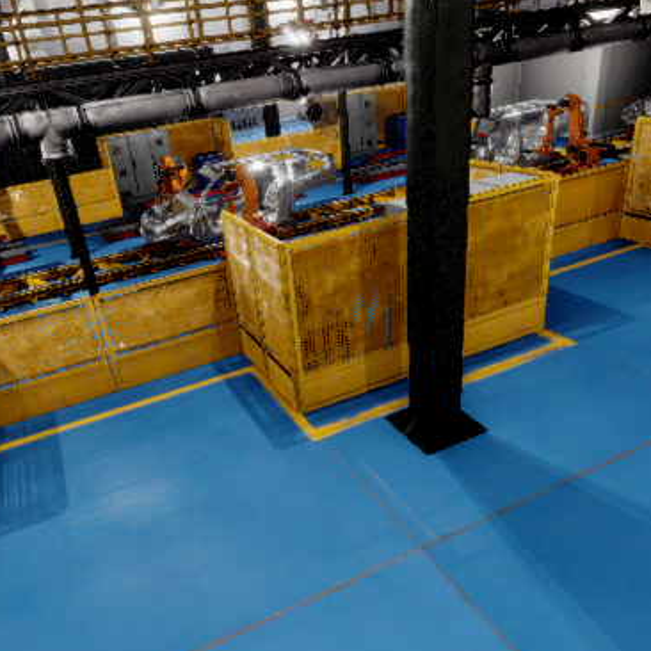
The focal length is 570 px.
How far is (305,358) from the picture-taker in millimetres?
6957

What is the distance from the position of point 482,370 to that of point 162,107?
6.84m

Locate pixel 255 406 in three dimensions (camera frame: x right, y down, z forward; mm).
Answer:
(-975, 1078, 7429)

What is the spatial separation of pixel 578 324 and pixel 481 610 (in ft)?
17.6

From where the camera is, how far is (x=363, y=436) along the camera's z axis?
22.1 ft

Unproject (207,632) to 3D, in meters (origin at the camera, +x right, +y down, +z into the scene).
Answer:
(-0.99, 2.51, 4.52)

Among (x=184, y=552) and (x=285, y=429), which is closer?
(x=184, y=552)

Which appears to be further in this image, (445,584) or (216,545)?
(216,545)

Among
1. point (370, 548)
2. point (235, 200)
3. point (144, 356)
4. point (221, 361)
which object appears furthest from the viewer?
point (235, 200)

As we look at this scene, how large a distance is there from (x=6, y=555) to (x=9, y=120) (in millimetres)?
6800

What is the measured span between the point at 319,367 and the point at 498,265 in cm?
284

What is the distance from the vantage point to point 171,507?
229 inches

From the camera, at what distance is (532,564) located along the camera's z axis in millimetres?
5022

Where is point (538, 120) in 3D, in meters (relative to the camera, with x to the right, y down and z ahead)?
(6.31, -6.24, 18.33)

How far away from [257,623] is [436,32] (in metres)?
5.04

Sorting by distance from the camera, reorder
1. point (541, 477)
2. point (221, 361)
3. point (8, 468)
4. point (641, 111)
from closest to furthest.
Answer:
point (541, 477)
point (8, 468)
point (221, 361)
point (641, 111)

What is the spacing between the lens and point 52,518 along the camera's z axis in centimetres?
574

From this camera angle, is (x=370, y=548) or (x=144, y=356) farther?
(x=144, y=356)

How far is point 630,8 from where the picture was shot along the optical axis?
14672 millimetres

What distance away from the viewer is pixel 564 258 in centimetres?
1123

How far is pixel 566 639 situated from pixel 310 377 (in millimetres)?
3720

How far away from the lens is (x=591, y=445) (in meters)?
6.38

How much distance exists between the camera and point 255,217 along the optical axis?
11.0m
